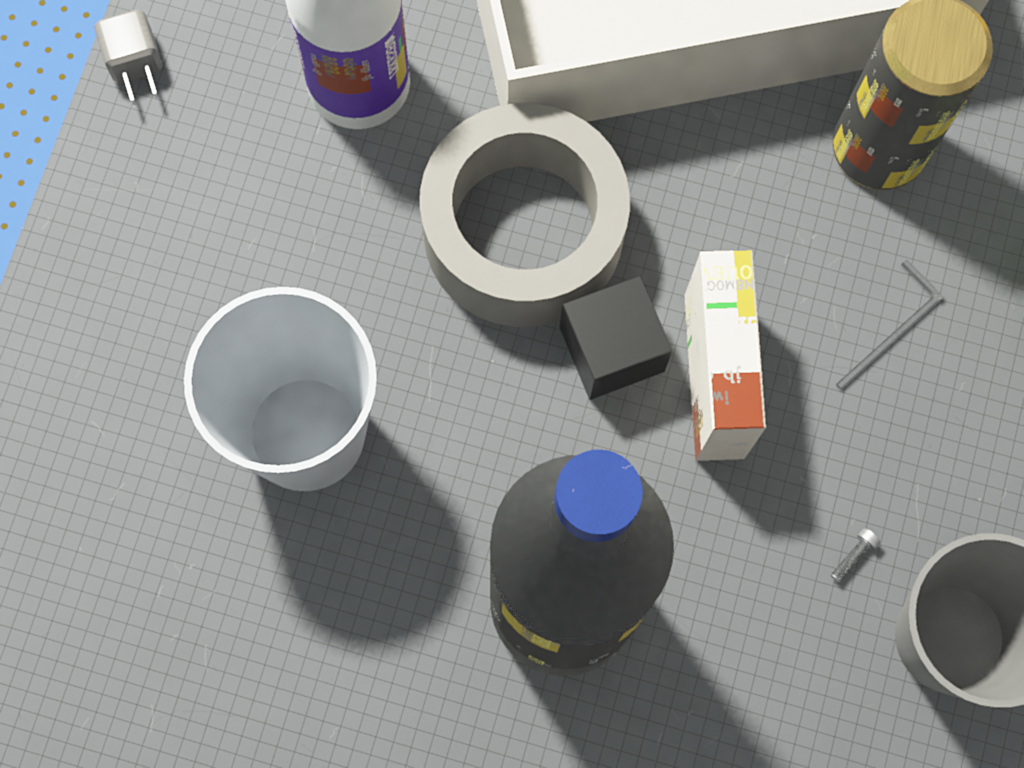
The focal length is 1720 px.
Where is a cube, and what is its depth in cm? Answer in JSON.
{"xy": [615, 337], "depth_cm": 87.9}
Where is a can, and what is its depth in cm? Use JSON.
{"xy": [911, 91], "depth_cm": 82.5}
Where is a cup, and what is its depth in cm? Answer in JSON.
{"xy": [968, 621], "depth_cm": 88.4}
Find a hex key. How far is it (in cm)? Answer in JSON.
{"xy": [900, 329], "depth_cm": 92.3}
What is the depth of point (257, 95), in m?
0.96
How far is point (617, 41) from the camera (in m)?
0.96
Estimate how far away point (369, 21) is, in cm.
84.0
